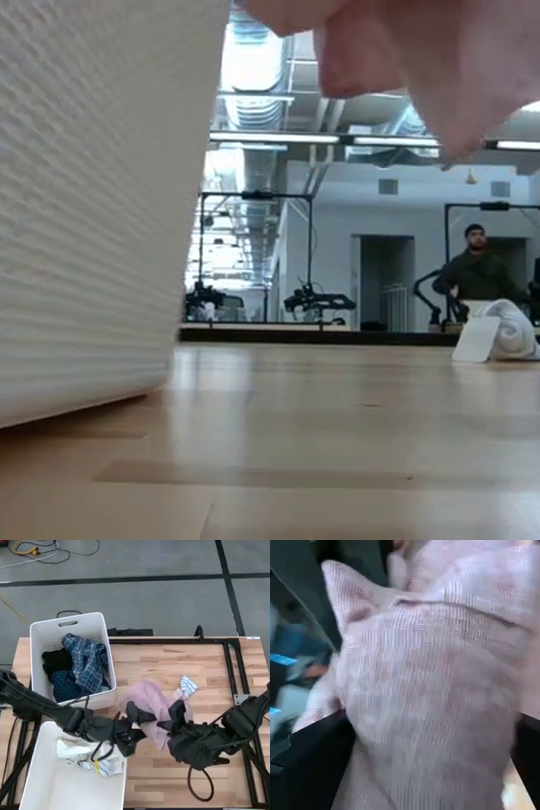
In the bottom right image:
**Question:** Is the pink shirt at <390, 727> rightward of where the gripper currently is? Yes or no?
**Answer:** No

